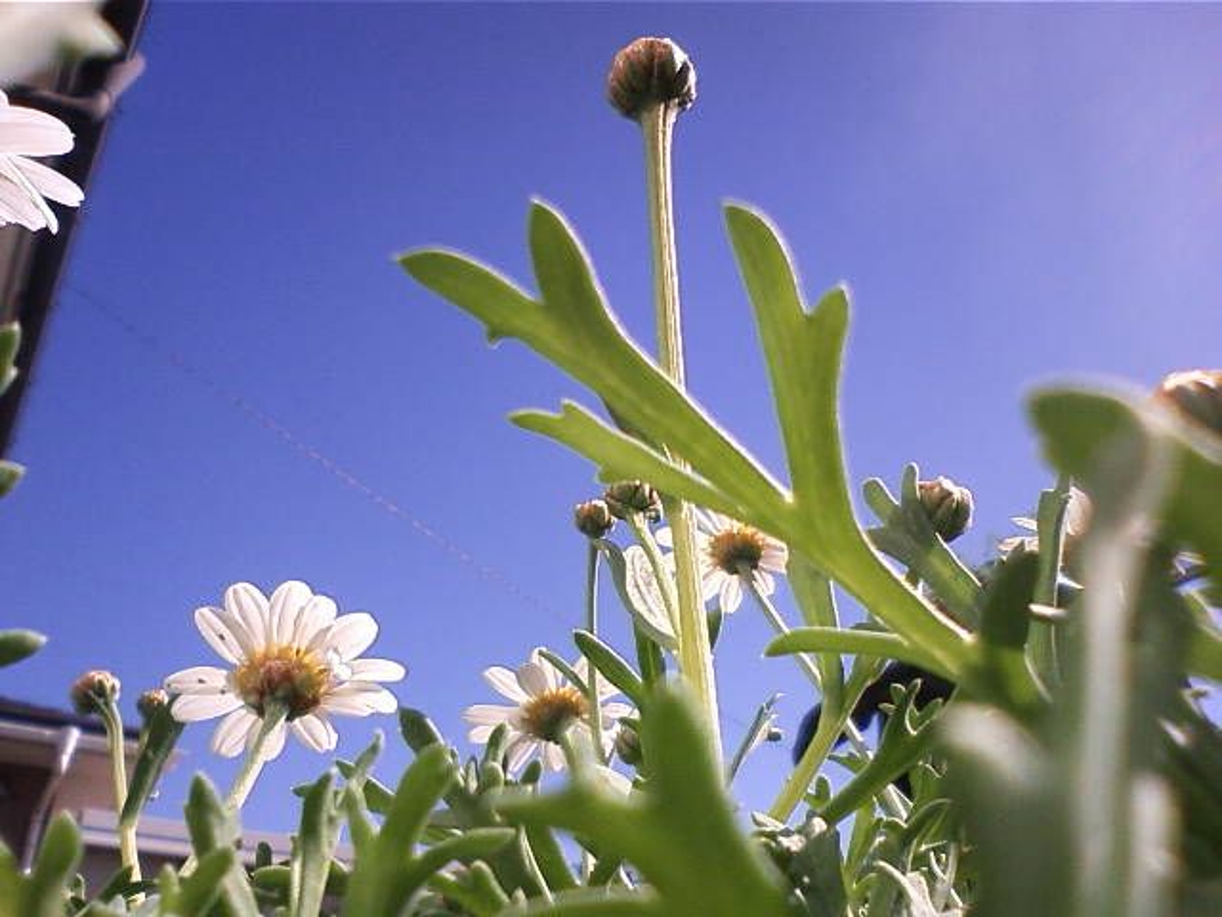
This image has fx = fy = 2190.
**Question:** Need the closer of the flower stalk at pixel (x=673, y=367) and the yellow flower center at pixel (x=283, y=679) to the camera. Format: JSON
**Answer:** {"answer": "flower stalk"}

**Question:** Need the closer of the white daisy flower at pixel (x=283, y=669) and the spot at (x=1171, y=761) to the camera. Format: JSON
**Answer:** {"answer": "spot at (x=1171, y=761)"}

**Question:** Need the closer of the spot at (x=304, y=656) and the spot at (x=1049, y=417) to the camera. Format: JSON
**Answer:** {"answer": "spot at (x=1049, y=417)"}

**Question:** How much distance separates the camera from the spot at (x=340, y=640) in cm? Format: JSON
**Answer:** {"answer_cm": 30.0}

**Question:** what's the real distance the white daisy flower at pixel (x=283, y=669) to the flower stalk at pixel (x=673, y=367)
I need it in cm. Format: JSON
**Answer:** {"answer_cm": 7.6}

